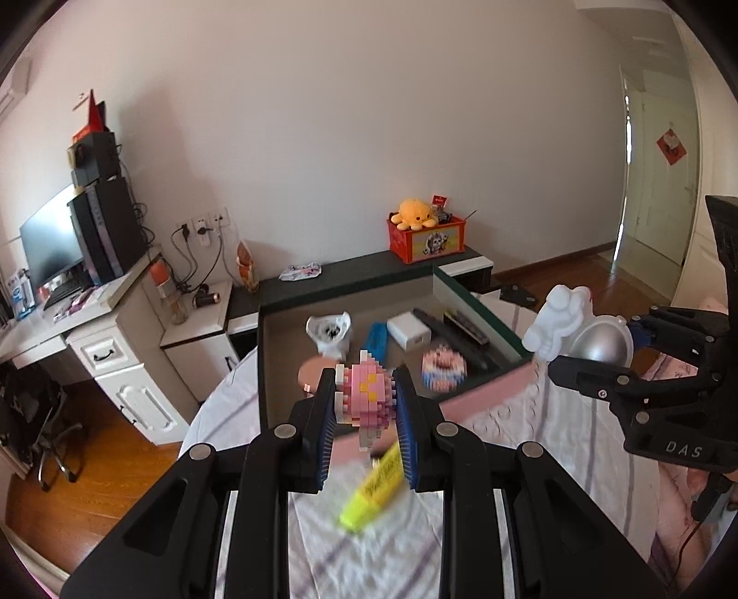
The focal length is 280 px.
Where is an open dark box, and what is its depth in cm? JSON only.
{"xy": [477, 308], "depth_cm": 35.1}
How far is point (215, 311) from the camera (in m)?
1.04
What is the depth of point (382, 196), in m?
1.31
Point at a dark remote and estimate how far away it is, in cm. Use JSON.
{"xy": [450, 335], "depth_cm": 33.5}
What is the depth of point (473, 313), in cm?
36.3
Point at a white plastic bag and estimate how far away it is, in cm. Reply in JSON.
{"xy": [330, 331], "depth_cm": 35.1}
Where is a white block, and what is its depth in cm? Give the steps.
Pixel: (407, 331)
Opposite edges: (395, 317), (422, 345)
Size in pixels = sqrt((422 - 395)^2 + (345 - 317)^2) = 39 px
Actual size: about 5.4 cm
Distance = focal length * actual size / size in pixels = 280 * 5.4 / 39 = 38.8 cm
